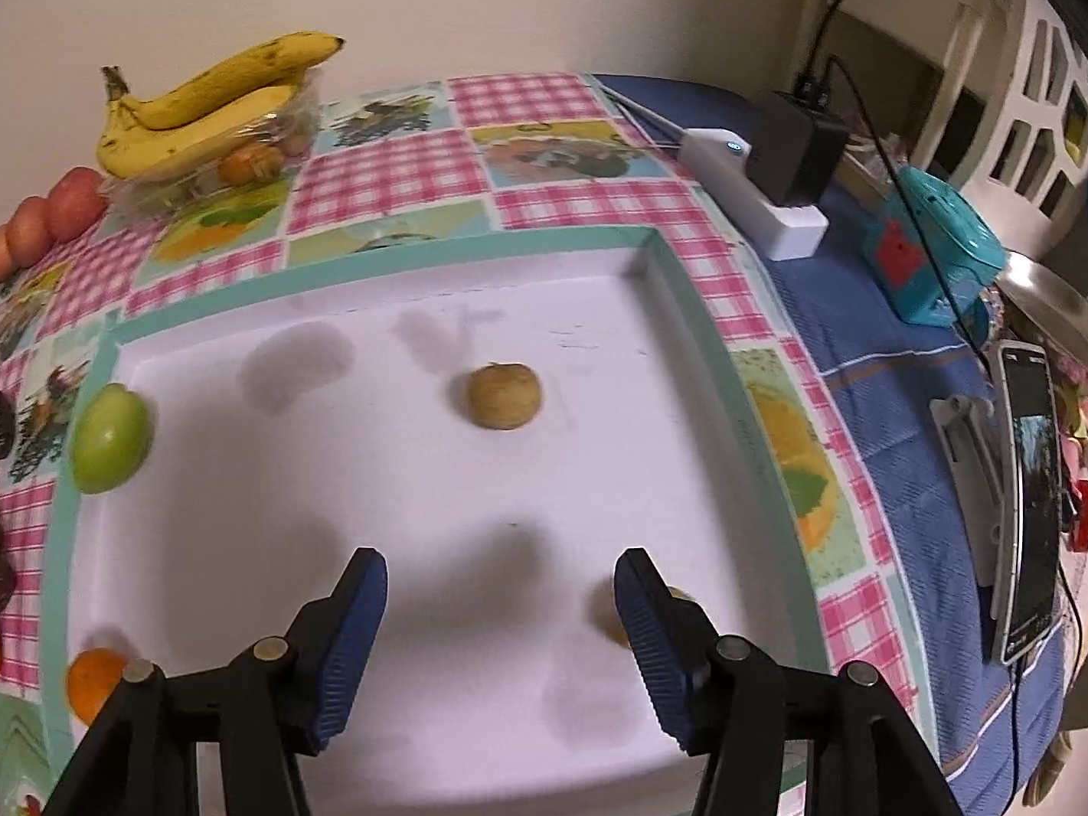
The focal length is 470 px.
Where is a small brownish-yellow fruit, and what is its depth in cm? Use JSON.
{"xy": [501, 393], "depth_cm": 16.2}
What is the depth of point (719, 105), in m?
0.347
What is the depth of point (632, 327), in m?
0.200
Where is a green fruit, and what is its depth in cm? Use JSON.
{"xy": [109, 445], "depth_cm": 15.0}
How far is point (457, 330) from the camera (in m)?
0.201
